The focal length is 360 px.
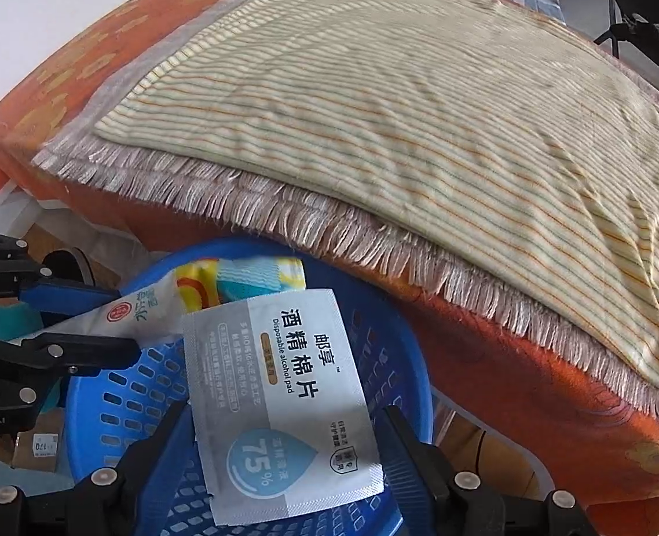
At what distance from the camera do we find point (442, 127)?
0.726 feet

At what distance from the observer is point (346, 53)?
277 mm

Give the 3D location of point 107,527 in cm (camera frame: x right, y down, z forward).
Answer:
(-4.2, 5.0, 4.5)

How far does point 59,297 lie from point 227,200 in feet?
0.366

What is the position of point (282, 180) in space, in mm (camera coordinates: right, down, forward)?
(-26, -52, 205)

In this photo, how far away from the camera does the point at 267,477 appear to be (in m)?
0.102

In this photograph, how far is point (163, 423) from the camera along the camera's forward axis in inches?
3.57

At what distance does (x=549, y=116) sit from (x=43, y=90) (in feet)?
2.253

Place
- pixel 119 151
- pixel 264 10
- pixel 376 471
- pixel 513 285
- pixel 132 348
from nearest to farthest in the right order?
1. pixel 376 471
2. pixel 132 348
3. pixel 513 285
4. pixel 119 151
5. pixel 264 10

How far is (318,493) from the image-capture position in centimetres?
10.1

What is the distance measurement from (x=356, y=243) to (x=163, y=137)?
16.9cm

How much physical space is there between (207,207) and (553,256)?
0.683 ft

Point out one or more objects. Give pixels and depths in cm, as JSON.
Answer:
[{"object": "alcohol-pad packet", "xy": [278, 404], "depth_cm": 11.3}, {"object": "basket", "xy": [394, 351], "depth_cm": 22.4}, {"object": "bed", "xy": [480, 329], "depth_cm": 16.7}]

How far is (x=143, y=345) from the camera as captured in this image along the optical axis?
0.508ft

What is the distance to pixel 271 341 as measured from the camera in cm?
12.3

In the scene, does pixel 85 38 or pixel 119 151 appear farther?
pixel 85 38

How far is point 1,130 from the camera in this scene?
370 millimetres

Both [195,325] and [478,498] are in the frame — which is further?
[195,325]
